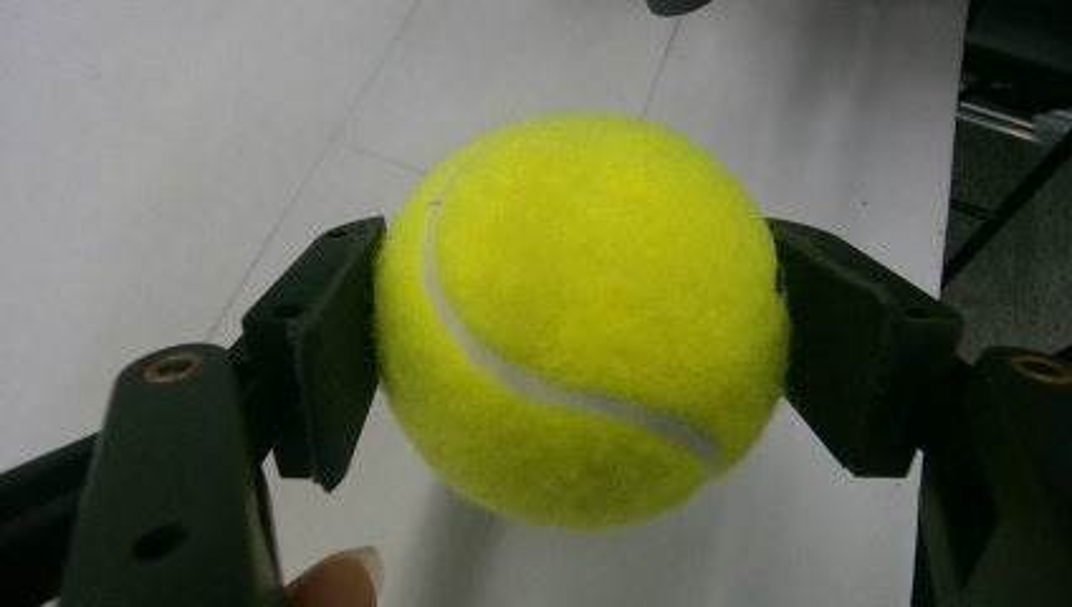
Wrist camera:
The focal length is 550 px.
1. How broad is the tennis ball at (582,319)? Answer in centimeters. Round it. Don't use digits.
Seven centimetres
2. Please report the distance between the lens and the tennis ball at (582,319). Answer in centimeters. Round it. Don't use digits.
Eight centimetres
